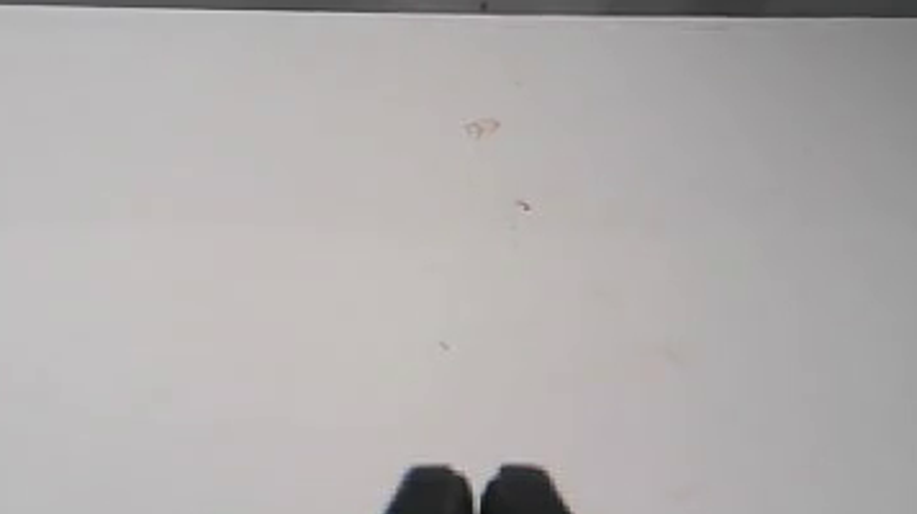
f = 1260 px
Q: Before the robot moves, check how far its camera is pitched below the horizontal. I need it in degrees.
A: 33°
